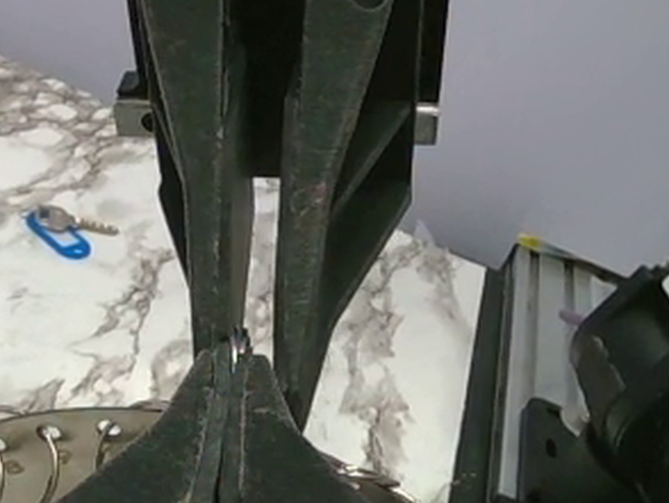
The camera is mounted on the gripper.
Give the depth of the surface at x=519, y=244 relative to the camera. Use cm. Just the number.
73.6
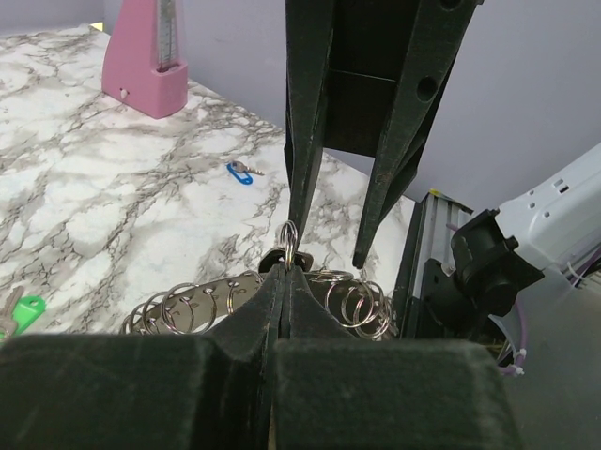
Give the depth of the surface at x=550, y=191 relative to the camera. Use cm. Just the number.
34.3
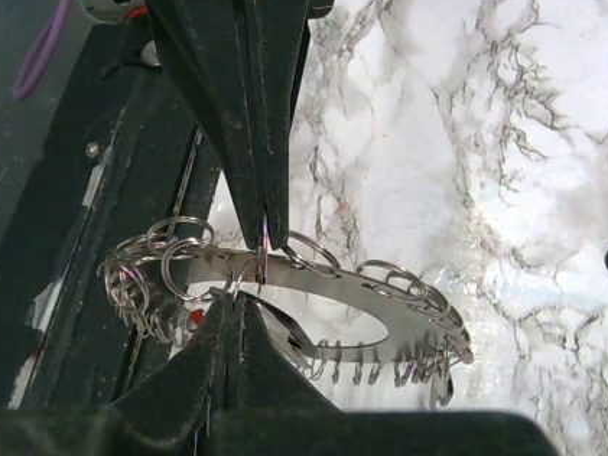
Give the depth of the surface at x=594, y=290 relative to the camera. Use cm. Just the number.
33.7
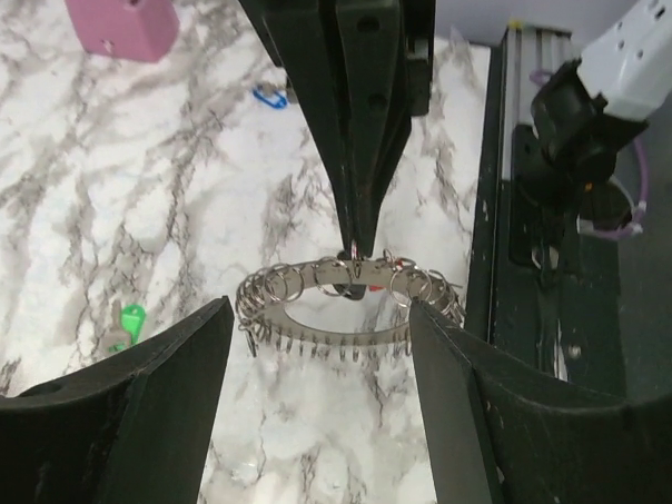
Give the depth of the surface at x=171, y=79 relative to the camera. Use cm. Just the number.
55.0
